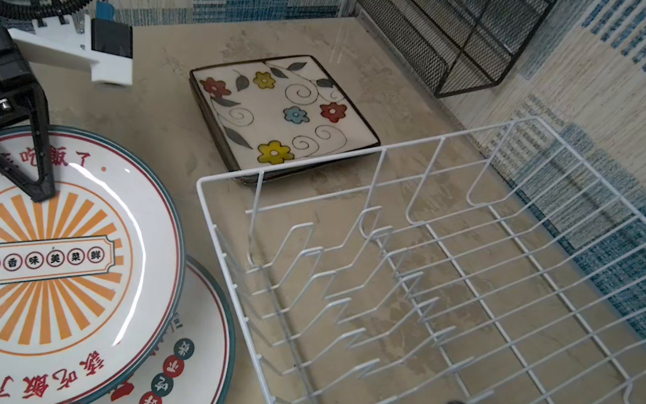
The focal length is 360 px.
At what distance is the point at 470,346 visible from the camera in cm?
41.9

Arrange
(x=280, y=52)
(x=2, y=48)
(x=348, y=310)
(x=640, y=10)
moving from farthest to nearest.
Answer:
(x=280, y=52) → (x=640, y=10) → (x=348, y=310) → (x=2, y=48)

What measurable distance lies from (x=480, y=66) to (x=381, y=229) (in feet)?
1.08

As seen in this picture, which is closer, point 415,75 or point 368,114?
point 368,114

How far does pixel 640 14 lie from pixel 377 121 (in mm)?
314

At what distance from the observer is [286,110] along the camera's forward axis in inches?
20.57

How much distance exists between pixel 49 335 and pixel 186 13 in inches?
25.98

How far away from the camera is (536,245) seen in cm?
55.2

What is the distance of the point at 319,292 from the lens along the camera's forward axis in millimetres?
403

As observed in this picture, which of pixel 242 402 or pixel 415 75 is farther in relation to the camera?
pixel 415 75

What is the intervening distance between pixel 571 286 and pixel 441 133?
10.90 inches

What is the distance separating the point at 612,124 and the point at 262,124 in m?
0.45

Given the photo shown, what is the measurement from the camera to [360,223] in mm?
476

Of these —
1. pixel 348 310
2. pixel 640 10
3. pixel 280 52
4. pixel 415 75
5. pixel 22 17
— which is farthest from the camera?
pixel 415 75

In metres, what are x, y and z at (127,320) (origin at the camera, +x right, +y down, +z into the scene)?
(-0.149, 0.085, 0.250)

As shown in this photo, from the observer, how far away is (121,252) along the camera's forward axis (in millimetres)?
267

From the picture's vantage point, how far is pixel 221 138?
44.4 cm

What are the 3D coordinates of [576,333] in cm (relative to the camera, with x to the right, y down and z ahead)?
(29.7, 15.0, 47.9)

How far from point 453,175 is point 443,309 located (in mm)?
224

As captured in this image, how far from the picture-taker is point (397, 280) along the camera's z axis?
443 millimetres

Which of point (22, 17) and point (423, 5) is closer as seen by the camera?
point (22, 17)

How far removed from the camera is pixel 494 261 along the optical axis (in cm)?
50.8

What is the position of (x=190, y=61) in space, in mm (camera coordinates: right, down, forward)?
(-224, -219, 585)
